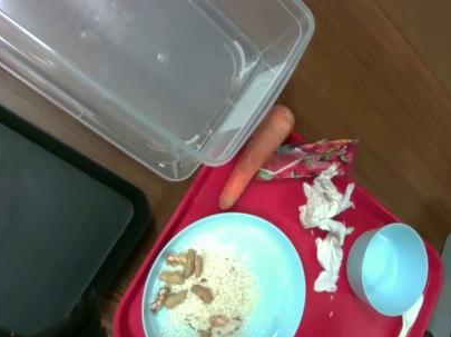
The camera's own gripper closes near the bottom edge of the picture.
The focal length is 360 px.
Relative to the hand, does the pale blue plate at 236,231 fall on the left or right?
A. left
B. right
A
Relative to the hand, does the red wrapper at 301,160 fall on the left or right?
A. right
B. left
A
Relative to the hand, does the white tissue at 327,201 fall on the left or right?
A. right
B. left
A
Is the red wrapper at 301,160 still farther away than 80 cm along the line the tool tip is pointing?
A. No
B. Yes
A
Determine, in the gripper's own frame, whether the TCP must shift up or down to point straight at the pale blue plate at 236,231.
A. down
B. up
A
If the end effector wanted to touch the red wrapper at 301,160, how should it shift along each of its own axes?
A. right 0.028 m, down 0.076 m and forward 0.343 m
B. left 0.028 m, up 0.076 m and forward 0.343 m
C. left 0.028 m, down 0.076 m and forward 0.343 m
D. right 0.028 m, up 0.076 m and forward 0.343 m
A
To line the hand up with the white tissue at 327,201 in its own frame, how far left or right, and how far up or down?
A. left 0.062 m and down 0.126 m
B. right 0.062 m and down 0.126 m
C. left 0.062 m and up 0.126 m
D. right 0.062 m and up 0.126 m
B
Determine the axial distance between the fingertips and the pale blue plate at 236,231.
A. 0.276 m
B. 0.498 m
A
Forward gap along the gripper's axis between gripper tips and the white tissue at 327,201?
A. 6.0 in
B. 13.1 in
B
